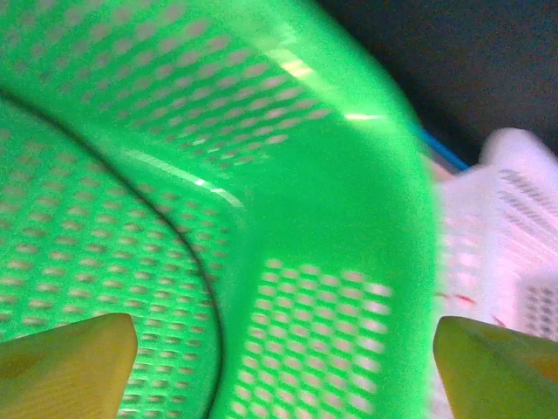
Up/down to aim the jaws at the green basket at (241, 111) (camera frame): up
fingertip centering move for the white basket at (500, 205) (m): 0.10 to the right; 0.00 up
L/R of the green basket at (241, 111) w.r.t. gripper: left
the green basket at (241, 111) depth (m): 0.13
